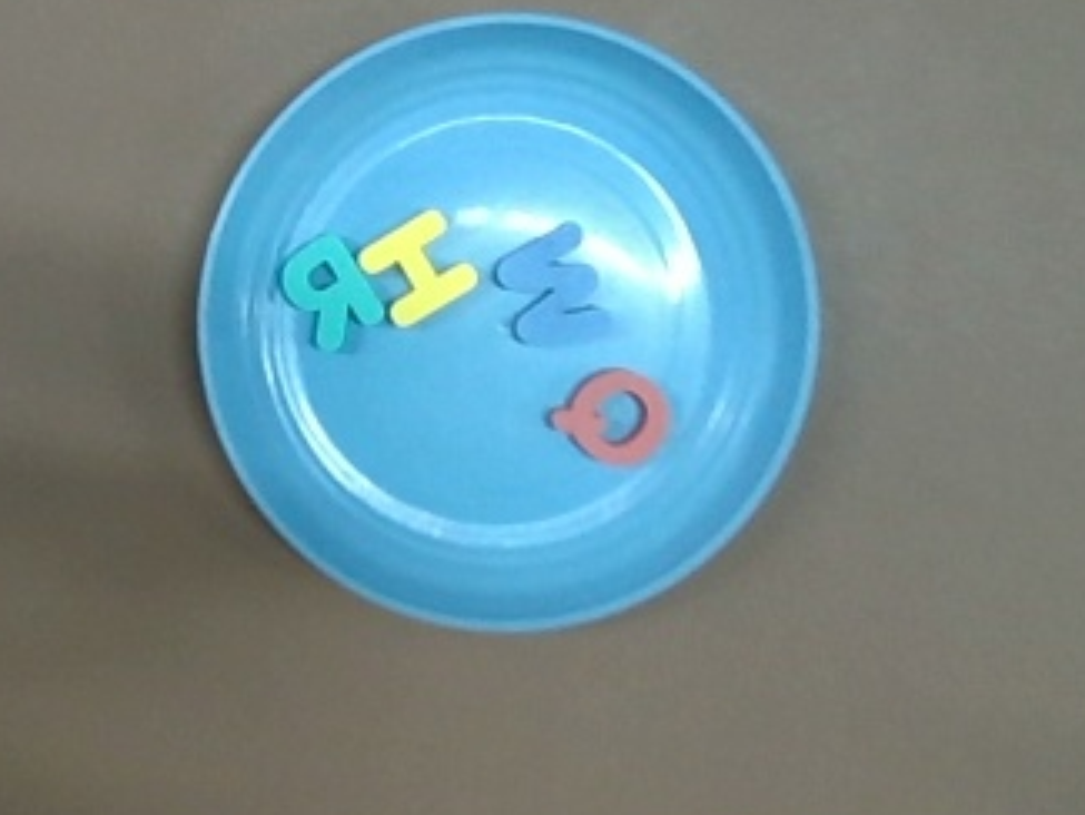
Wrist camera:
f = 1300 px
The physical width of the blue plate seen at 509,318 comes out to 19.4 cm.
